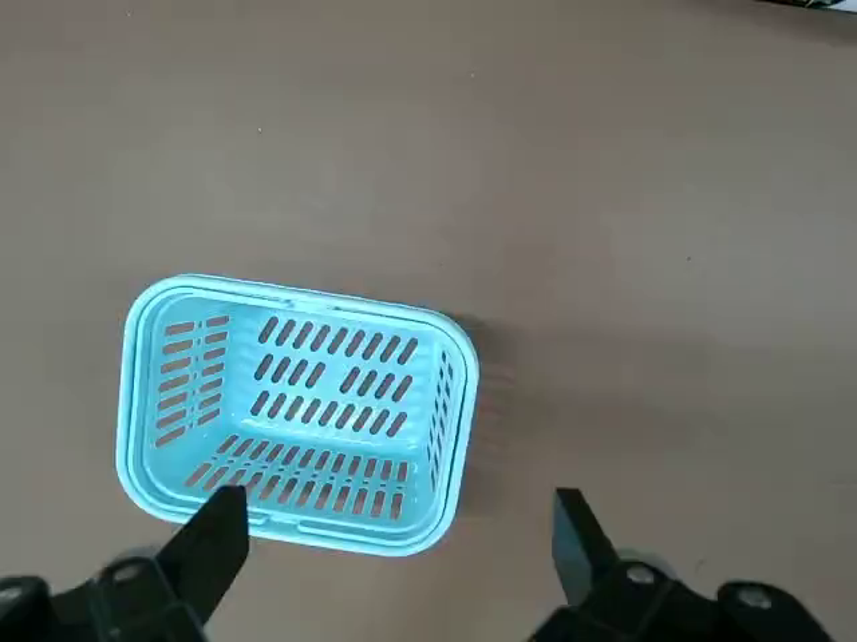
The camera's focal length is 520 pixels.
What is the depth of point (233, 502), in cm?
13.1
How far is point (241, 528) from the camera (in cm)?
14.0
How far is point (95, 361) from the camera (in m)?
0.654
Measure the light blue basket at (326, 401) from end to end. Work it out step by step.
Real size ≈ 31.9 cm
Endpoints: (121, 388), (466, 442)
Size in pixels = √((466 − 121)² + (442 − 388)²) = 349 px
